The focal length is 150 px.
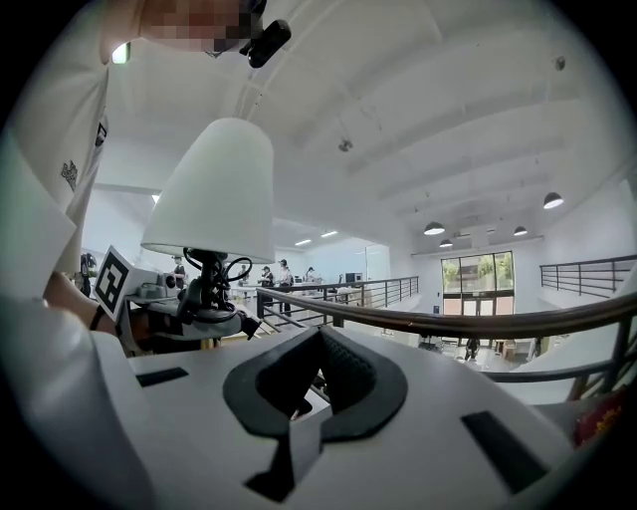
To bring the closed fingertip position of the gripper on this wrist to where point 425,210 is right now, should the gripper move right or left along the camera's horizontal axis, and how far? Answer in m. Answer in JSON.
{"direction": "right", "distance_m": 3.869}

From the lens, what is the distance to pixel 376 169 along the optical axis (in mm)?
3295

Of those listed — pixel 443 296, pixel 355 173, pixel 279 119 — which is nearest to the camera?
pixel 279 119

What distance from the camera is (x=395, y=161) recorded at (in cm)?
297.2

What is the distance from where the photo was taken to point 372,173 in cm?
344.9

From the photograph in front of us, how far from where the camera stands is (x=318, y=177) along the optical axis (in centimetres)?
330.4

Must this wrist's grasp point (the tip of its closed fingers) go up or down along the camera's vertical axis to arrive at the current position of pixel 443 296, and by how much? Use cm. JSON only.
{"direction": "down", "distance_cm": 211.2}

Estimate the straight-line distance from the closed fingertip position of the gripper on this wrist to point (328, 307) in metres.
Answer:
0.876

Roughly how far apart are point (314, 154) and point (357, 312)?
3219 mm

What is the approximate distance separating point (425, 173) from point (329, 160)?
2528 millimetres

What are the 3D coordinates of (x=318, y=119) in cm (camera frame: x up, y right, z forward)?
(223.7, -3.8, 200.2)

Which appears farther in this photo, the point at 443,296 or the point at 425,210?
the point at 443,296

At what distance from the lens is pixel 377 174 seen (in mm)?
3469

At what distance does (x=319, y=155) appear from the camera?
2.883 metres

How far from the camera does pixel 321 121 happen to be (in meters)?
2.041

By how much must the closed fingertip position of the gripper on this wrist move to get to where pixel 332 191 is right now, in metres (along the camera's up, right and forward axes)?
(1.601, 0.324, 3.478)

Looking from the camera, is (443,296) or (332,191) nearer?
(332,191)

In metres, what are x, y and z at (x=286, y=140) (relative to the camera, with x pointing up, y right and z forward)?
(2.141, -0.647, 2.425)

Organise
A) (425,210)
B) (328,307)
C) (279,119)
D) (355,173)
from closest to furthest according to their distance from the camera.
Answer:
(328,307) < (279,119) < (355,173) < (425,210)

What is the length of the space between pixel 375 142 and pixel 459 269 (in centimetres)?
722.1

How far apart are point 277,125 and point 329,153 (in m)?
1.226

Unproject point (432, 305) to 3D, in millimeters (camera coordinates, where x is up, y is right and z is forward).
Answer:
(-2674, 5801, 6487)

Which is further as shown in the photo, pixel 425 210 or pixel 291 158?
pixel 425 210

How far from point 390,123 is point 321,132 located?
4.126 feet

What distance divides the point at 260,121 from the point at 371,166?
2.585 metres

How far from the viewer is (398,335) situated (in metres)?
7.177

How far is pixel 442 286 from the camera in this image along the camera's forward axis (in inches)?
247.44
